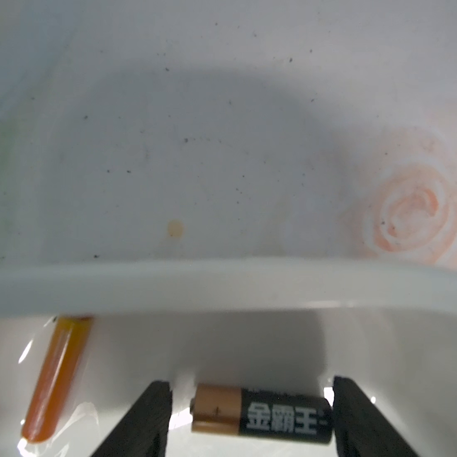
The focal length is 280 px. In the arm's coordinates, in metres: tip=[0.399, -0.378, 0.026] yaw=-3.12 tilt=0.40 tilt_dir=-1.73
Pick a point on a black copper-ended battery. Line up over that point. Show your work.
Black copper-ended battery: pixel (230, 411)
Going straight down, the gripper lands at: (250, 371)
Offset right in the picture ≈ -0.007 m
Offset up in the picture ≈ -0.009 m
Picture right, in the arm's axes = (cos(yaw), sin(yaw)) = (cos(-3.12), sin(-3.12)) = (-1.000, -0.022)
Picture up, in the arm's axes = (-sin(yaw), cos(yaw)) = (0.022, -1.000)
Move = offset right * picture right + offset up * picture up = -0.007 * (-1.000, -0.022) + (-0.009) * (0.022, -1.000) = (0.007, 0.009) m
Target = tip + move = (0.399, -0.378) + (0.007, 0.009) = (0.406, -0.369) m
Length of the move = sqrt(0.007^2 + 0.009^2) = 0.011 m
Already lined up (within 0.02 m)? 0.011 < 0.02, so yes
